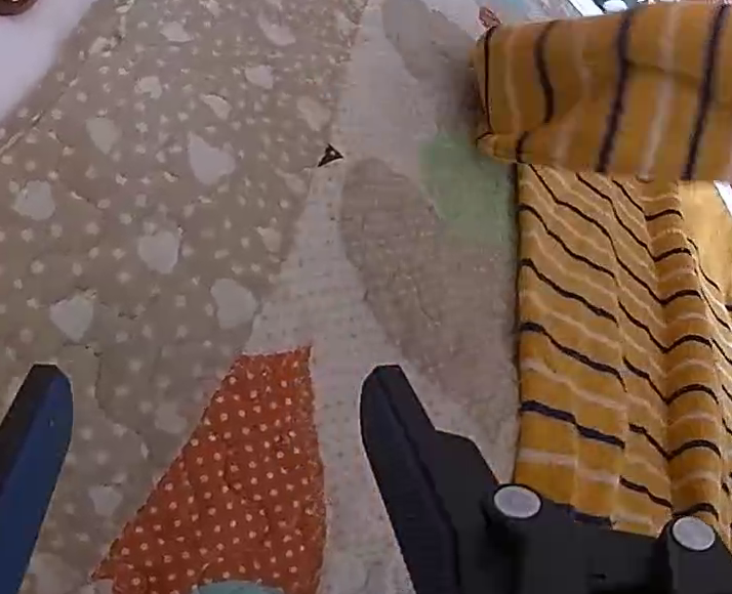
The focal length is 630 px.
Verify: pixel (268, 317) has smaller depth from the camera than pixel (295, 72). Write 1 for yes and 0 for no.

1

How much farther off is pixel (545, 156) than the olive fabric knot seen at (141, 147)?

Not in frame

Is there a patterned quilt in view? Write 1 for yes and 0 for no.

1

